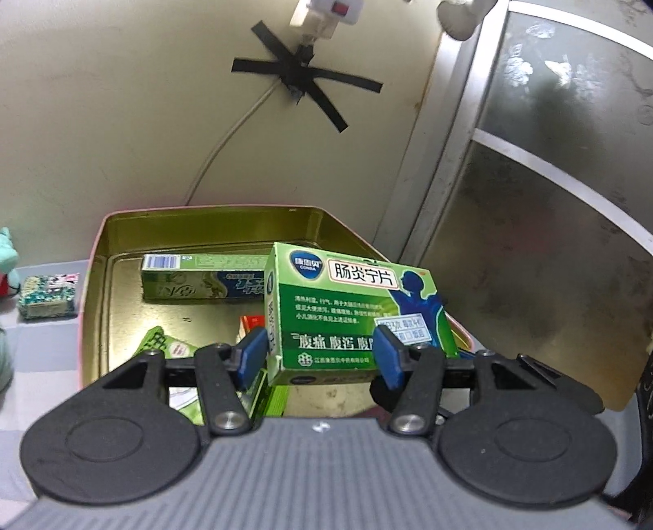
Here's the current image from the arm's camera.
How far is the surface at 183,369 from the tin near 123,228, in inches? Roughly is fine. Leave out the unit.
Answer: 12
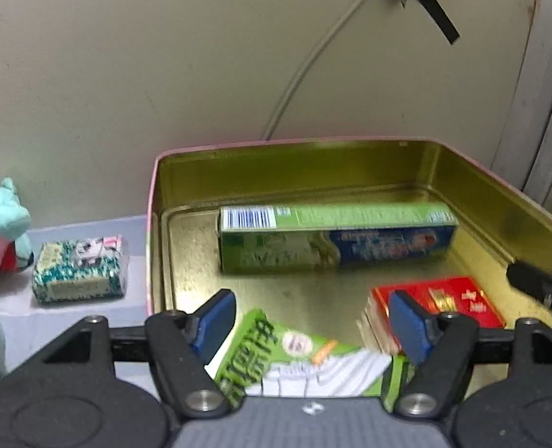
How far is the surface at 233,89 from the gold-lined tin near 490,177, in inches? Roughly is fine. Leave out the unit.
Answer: 10
